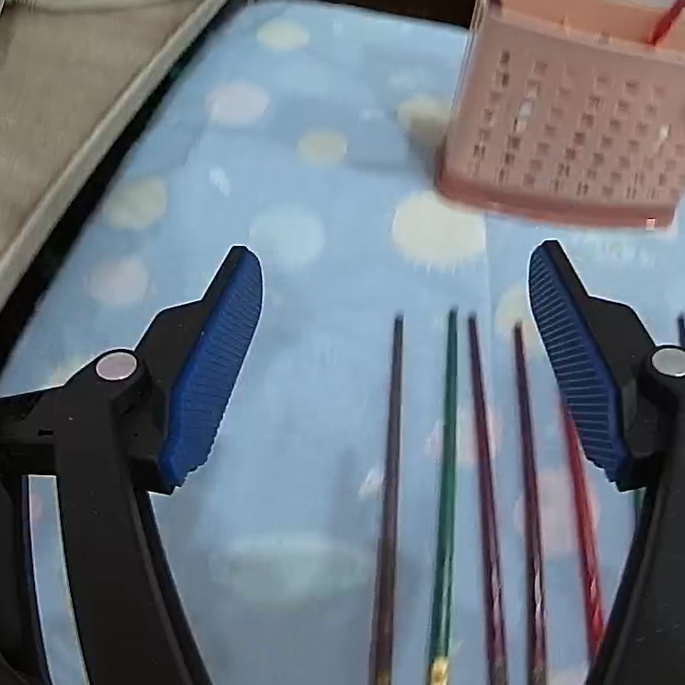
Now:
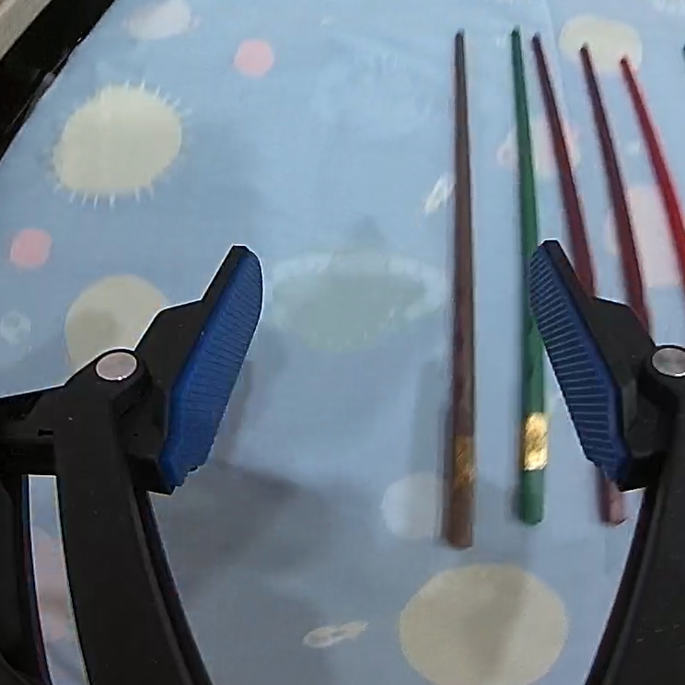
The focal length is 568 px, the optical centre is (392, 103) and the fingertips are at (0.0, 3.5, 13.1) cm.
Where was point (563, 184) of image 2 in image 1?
[481, 473]
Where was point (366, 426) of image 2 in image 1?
[307, 662]
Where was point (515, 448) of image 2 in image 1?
[423, 681]
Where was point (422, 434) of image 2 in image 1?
[350, 666]
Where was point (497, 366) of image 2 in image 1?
[412, 622]
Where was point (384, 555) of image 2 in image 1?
out of view
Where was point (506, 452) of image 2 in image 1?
[417, 683]
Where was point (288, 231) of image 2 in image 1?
[241, 513]
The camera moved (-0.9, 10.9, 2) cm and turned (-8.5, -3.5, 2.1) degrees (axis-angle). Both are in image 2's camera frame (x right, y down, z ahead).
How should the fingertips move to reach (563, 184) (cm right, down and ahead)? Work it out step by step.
Same point in image 1: (481, 473)
Lens distortion: too large to triangulate
Depth ≈ 23.7 cm
Right of the camera ≈ 7.4 cm
Down from the camera ≈ 3.5 cm
From the fingertips = (right, down, depth) − fingertips = (7.4, 3.5, 23.7) − (0.0, 3.5, 13.1) = (7.4, 0.0, 10.6) cm
Between the fingers? no
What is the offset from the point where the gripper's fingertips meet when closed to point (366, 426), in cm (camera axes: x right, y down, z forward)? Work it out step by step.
Same point in image 1: (307, 662)
Lens distortion: too large to triangulate
Depth ≈ 16.6 cm
Right of the camera ≈ -0.9 cm
Down from the camera ≈ 10.7 cm
From the fingertips = (right, down, depth) − fingertips = (-0.9, 10.7, 16.6) − (0.0, 3.5, 13.1) = (-0.9, 7.2, 3.5) cm
Between the fingers? no
